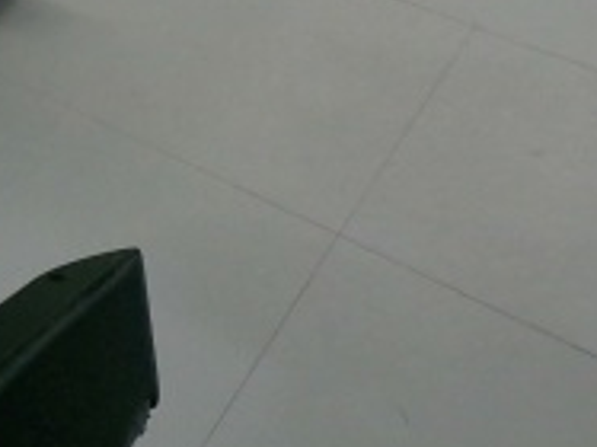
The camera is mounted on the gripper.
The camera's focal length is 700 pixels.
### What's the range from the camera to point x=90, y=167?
About 24.4 cm

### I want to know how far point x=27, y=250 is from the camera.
About 23.3 cm

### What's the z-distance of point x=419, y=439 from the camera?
About 18.0 cm

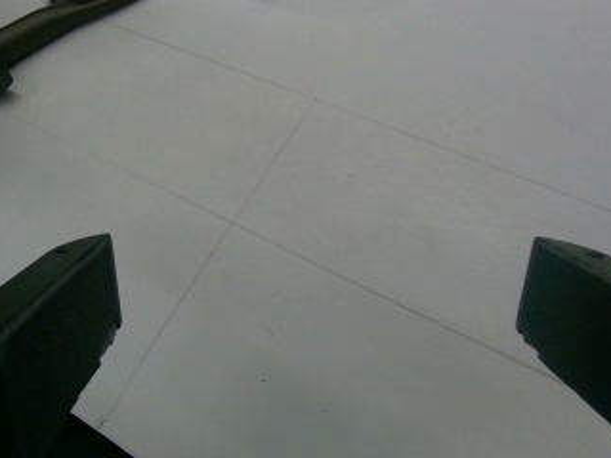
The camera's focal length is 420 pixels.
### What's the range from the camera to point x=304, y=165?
About 22.6 cm

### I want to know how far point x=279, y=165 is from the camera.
About 22.6 cm

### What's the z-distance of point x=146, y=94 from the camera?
About 24.8 cm

